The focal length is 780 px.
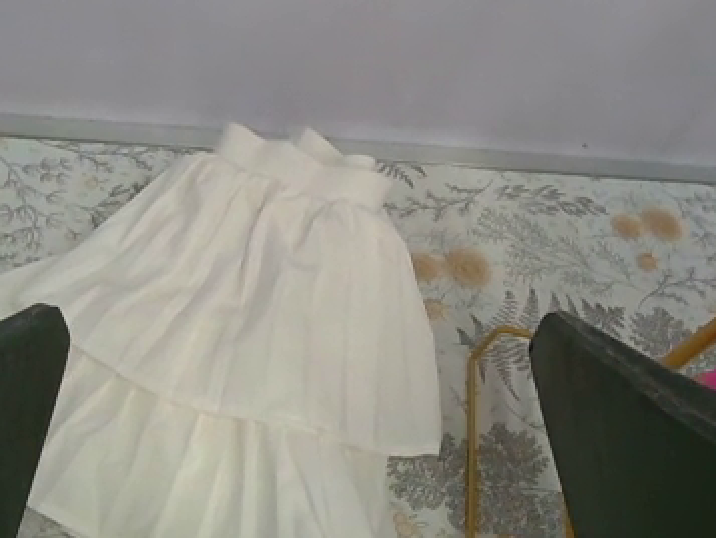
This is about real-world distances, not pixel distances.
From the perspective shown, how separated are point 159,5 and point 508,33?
285 millimetres

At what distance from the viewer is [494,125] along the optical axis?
2.438 ft

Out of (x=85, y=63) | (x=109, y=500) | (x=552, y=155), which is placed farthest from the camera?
(x=552, y=155)

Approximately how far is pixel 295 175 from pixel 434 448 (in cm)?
22.3

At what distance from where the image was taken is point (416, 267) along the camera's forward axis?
2.117 ft

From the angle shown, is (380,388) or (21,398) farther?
(380,388)

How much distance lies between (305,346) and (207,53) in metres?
0.263

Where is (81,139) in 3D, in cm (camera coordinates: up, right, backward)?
(10.9, -23.4, -64.0)

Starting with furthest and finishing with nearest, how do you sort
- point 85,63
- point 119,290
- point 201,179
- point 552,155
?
point 552,155
point 85,63
point 201,179
point 119,290

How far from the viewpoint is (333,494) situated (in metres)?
0.464

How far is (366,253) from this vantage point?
0.567m

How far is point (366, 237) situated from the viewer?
572 mm

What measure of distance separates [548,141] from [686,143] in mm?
152

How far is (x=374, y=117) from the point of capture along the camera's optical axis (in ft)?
2.336

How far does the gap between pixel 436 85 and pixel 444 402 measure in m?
0.281

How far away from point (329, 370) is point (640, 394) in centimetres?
42.0

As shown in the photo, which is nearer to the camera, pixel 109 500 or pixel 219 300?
pixel 109 500

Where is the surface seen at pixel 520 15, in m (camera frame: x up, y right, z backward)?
(0.207, 0.131, -0.633)

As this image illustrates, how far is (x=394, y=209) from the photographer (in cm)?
67.6

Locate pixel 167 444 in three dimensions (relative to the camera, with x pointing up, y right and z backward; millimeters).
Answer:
(-107, -117, -476)

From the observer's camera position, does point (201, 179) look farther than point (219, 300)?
Yes

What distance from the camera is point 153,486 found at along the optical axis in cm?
46.7

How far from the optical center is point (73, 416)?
18.60 inches
